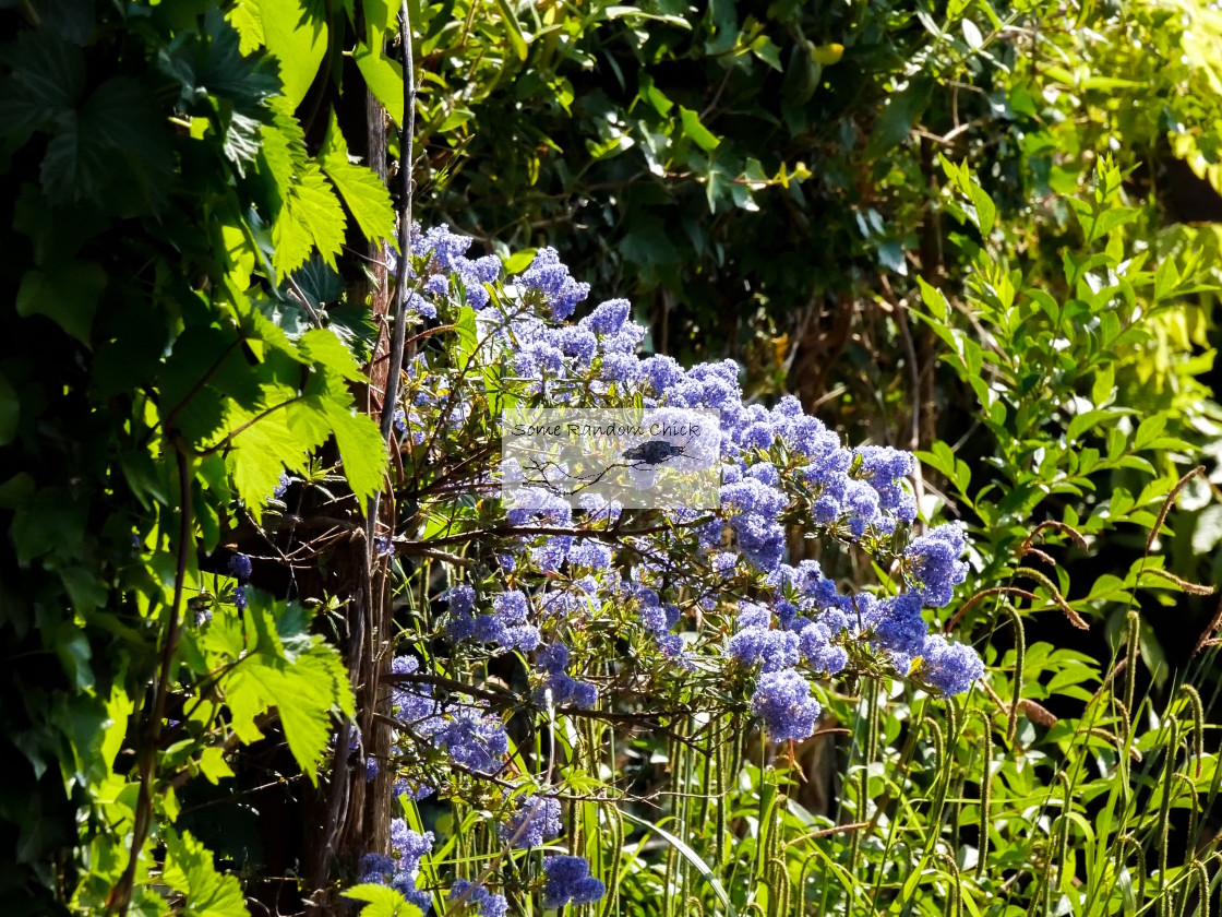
**Question:** Depth of the green leaf at (282, 680) from the viewer? Use a full sentence.
**Answer:** The scene depth at the green leaf at (282, 680) is 1.09 m.

**Question:** What would you say the width of the purple flower head at (938, 563) is? Use a full sentence.
**Answer:** The true width of the purple flower head at (938, 563) is 0.05 m.

**Question:** Please work out how wide the green leaf at (282, 680) is. Use a full sentence.
**Answer:** The width across the green leaf at (282, 680) works out to 0.09 m.

